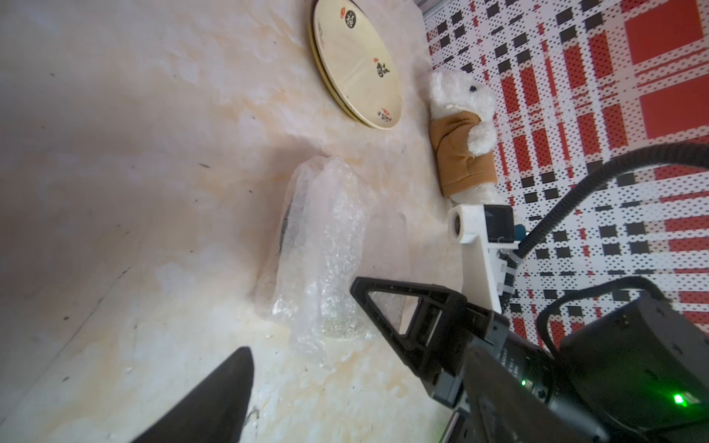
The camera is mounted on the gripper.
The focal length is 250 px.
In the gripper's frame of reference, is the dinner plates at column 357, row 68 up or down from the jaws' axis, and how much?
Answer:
Up: 4.1 inches.
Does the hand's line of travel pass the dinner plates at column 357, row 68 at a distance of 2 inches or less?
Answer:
No.
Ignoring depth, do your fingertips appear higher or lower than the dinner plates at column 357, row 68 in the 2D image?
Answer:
Lower.
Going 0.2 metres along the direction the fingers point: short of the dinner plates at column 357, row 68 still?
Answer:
Yes.
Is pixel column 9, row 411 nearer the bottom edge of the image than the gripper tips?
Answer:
Yes.
